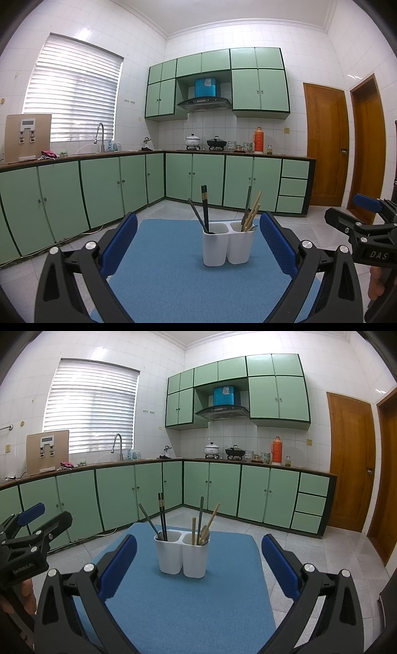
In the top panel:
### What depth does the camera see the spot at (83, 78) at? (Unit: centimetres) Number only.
126.0

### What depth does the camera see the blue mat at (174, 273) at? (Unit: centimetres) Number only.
34.5

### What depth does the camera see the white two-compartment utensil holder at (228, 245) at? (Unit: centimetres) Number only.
37.3

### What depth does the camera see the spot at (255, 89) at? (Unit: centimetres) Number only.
170.1

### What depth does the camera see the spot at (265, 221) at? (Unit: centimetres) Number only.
11.0

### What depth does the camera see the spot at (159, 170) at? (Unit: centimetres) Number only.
219.3

